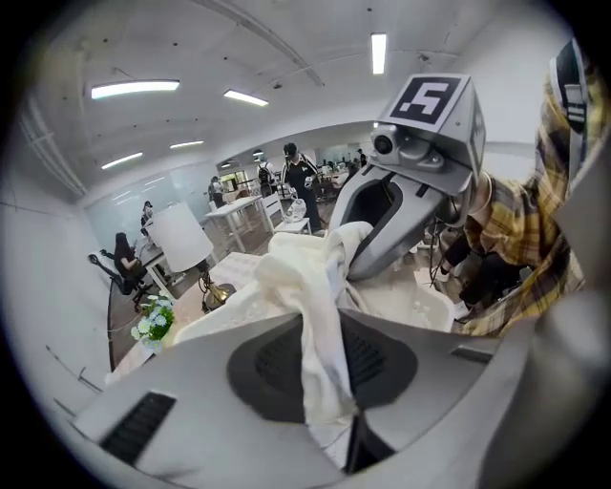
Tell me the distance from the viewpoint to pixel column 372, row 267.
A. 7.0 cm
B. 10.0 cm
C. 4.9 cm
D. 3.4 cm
B
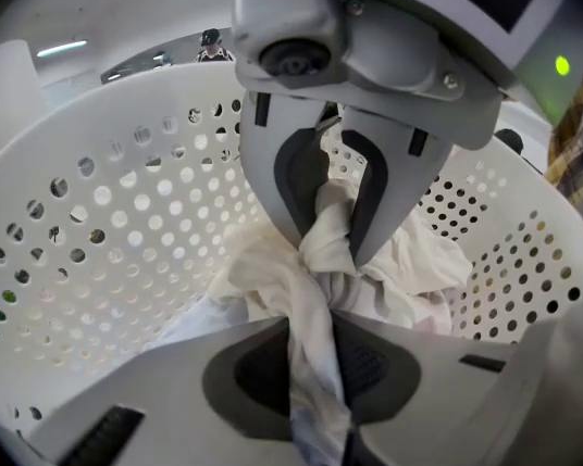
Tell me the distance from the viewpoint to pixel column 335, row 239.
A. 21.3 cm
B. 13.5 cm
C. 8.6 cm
C
